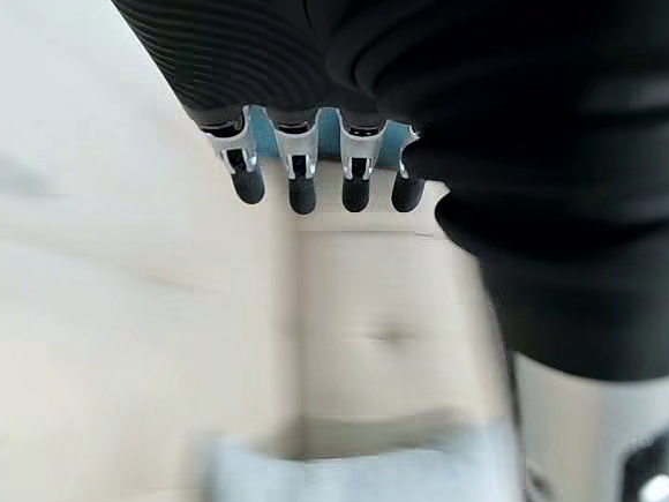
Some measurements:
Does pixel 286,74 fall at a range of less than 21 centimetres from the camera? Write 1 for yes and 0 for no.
1

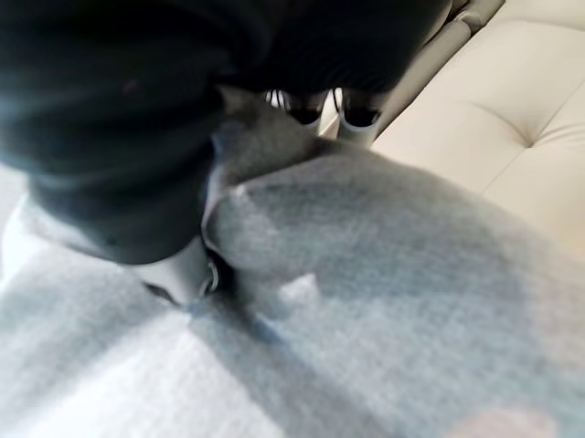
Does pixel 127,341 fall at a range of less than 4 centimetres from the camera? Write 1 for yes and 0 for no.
0

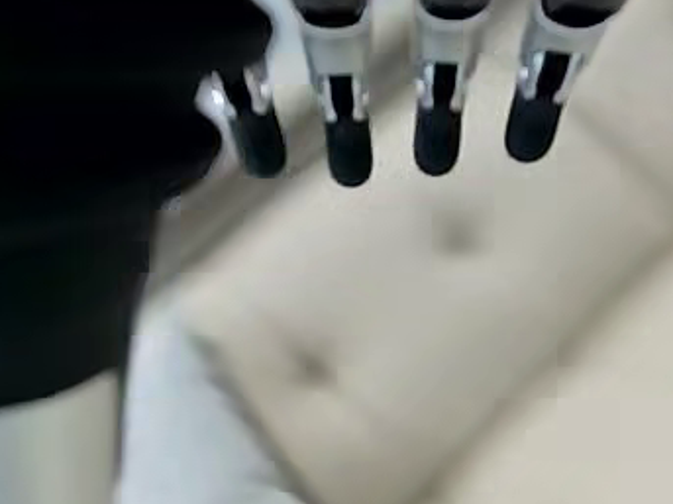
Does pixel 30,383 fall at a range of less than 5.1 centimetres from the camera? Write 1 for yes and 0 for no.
0

